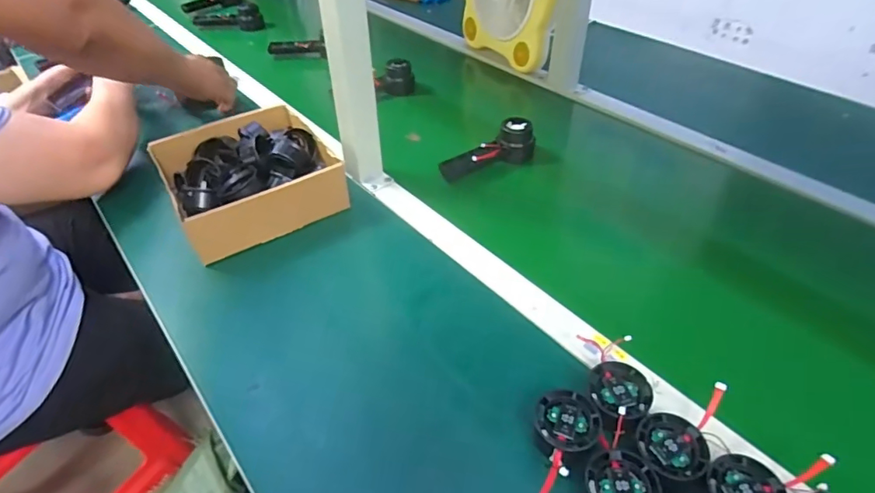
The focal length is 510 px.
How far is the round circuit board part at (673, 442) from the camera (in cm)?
40.1
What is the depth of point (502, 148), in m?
0.731
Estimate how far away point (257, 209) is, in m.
0.643
